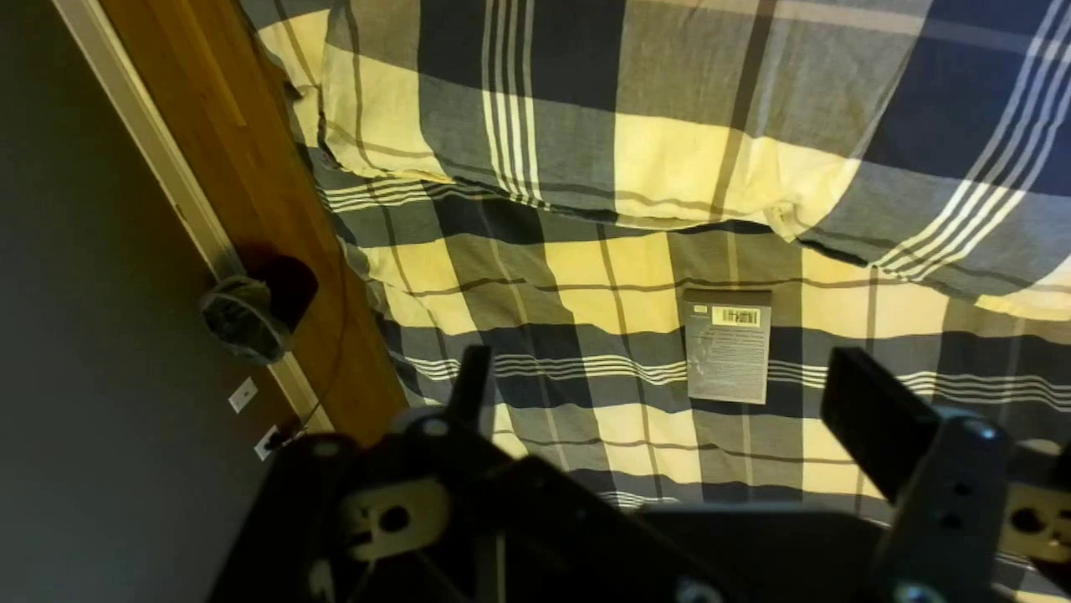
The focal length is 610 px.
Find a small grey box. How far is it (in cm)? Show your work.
Pixel: (728, 348)
Endpoints: (685, 346), (770, 348)
Apparent size = sqrt((770 - 685)**2 + (348 - 346)**2) = 85 px
Actual size ~ 10.7 cm
Depth = focal length * actual size / apparent size = 610 * 10.7 / 85 = 76.8 cm
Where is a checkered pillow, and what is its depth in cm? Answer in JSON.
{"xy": [685, 100], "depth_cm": 37.9}
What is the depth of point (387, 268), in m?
0.90
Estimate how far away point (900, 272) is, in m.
0.45
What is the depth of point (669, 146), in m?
0.41
